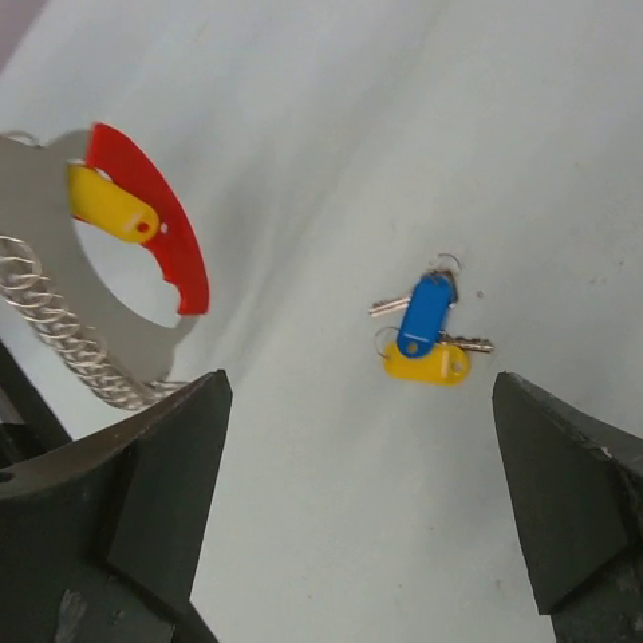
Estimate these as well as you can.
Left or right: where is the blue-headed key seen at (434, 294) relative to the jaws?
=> right
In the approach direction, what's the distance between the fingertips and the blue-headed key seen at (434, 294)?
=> 11.4 cm
